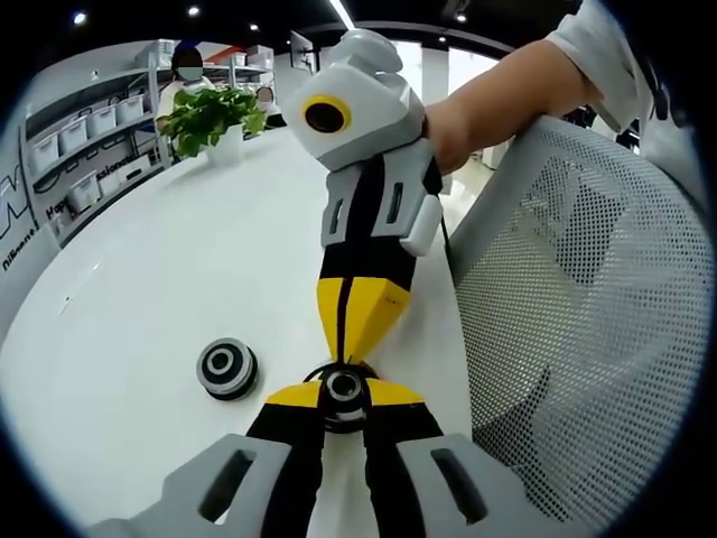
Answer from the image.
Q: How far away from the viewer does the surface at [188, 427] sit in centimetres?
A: 10.5 cm from the camera.
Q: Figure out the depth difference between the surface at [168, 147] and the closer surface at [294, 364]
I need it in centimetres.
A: Approximately 150.3 cm.
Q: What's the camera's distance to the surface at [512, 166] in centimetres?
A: 18.4 cm from the camera.
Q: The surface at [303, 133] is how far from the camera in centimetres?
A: 12.7 cm, roughly.
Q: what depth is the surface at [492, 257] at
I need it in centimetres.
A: 21.0 cm, roughly.
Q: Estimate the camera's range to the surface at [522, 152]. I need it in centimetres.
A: Looks like 17.0 cm.
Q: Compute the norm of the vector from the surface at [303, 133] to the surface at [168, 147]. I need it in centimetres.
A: The distance is about 273.8 cm.
